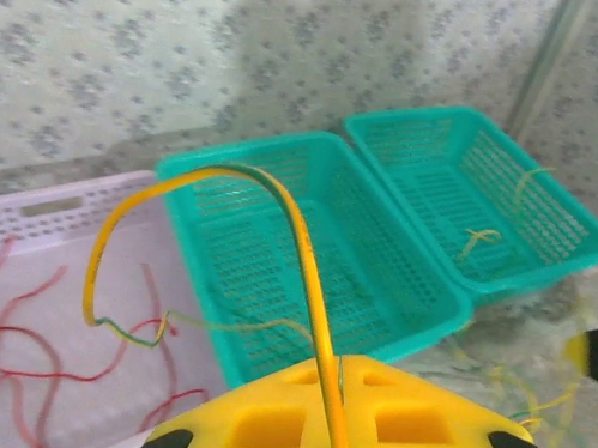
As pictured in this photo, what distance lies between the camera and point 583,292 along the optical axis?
0.649 metres

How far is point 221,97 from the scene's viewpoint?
66.9 cm

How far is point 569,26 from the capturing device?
778mm

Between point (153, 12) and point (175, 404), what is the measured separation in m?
0.440

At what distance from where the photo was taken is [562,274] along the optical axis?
52.7cm

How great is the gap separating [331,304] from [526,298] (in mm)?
277

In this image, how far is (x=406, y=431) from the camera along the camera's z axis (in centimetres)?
7.2

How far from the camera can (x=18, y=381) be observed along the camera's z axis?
49.5 centimetres

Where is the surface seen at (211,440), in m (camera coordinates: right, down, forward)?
(-0.011, 0.028, 0.063)

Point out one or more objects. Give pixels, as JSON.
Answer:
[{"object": "yellow-green cable", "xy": [307, 268]}]

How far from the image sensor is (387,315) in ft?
1.923

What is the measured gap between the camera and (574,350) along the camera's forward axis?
0.376 metres

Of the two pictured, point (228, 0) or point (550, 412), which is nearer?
point (550, 412)

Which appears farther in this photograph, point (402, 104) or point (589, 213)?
point (402, 104)

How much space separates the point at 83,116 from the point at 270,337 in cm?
36.7

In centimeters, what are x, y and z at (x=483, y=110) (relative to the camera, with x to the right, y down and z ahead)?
(36.6, -22.5, 90.0)

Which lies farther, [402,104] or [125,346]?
[402,104]

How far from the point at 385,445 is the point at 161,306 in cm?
54.4
